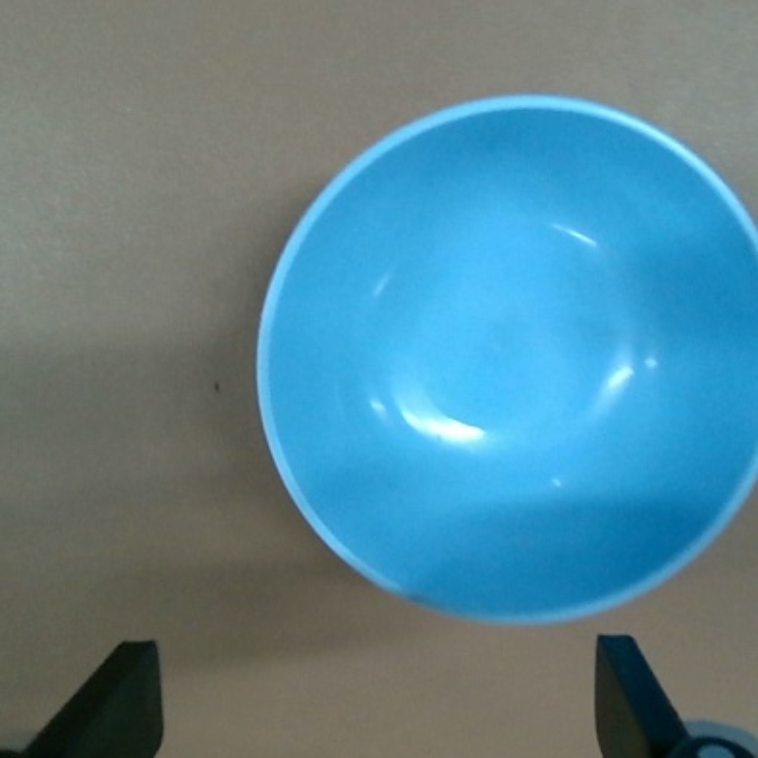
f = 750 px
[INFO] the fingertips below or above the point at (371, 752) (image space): Above
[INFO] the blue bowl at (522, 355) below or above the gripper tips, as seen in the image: Above
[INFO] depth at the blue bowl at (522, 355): 24 centimeters
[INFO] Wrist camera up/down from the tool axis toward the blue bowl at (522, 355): Up
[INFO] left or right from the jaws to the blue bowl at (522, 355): Right
